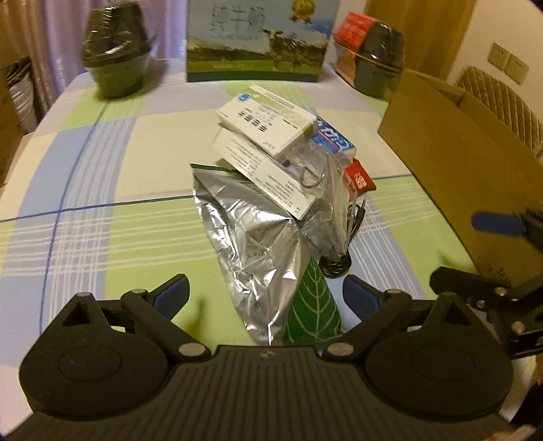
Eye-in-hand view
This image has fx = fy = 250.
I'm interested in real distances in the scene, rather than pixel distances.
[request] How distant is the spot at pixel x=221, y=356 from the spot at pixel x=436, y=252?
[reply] 28.2 cm
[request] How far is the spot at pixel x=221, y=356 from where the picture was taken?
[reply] 5.8 cm
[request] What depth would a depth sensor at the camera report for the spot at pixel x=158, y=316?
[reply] 7.4 cm
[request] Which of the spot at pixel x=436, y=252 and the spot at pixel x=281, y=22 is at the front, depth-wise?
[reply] the spot at pixel x=436, y=252
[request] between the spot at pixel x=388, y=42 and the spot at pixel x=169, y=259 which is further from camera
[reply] the spot at pixel x=388, y=42
